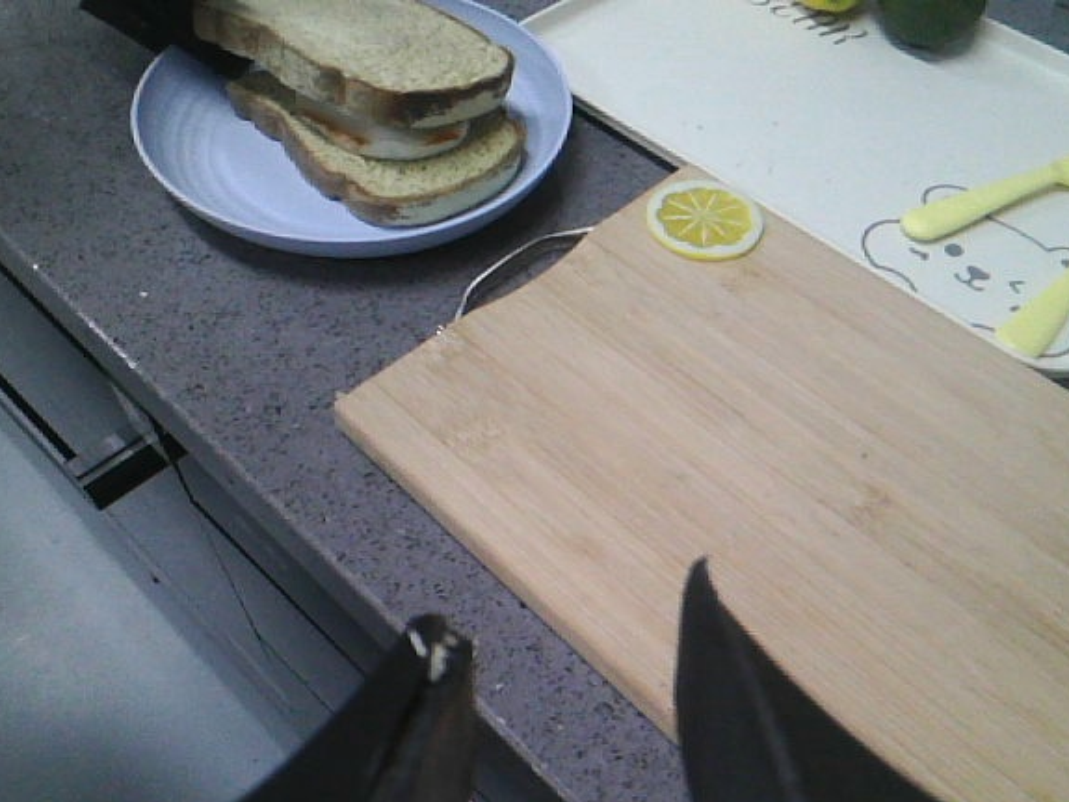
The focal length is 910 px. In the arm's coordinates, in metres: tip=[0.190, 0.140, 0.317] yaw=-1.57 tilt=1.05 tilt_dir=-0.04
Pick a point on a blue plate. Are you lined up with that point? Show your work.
Blue plate: pixel (233, 175)
Where the gripper would land if it went straight down: below the picture
Gap right in the picture ≈ -0.158 m
Gap up in the picture ≈ 0.358 m
Picture right, in the arm's axes = (cos(yaw), sin(yaw)) = (cos(-1.57), sin(-1.57)) = (0.001, -1.000)
Picture up, in the arm's axes = (-sin(yaw), cos(yaw)) = (1.000, 0.001)
Move = gap right × picture right + gap up × picture up = -0.158 × (0.001, -1.000) + 0.358 × (1.000, 0.001) = (0.358, 0.158) m
Target = tip + move = (0.190, 0.140) + (0.358, 0.158) = (0.548, 0.298) m
Length of the move = √(0.358² + 0.158²) = 0.391 m
Lined up (within 0.02 m)? 0.391 ≥ 0.02, so no
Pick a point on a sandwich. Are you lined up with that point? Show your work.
Sandwich: pixel (382, 93)
Where the gripper would land if it went straight down: below the picture
Gap right in the picture ≈ -0.073 m
Gap up in the picture ≈ 0.338 m
Picture right, in the arm's axes = (cos(yaw), sin(yaw)) = (cos(-1.57), sin(-1.57)) = (0.001, -1.000)
Picture up, in the arm's axes = (-sin(yaw), cos(yaw)) = (1.000, 0.001)
Move = gap right × picture right + gap up × picture up = -0.073 × (0.001, -1.000) + 0.338 × (1.000, 0.001) = (0.338, 0.073) m
Target = tip + move = (0.190, 0.140) + (0.338, 0.073) = (0.528, 0.213) m
Length of the move = √(0.338² + 0.073²) = 0.346 m
Lined up (within 0.02 m)? 0.346 ≥ 0.02, so no
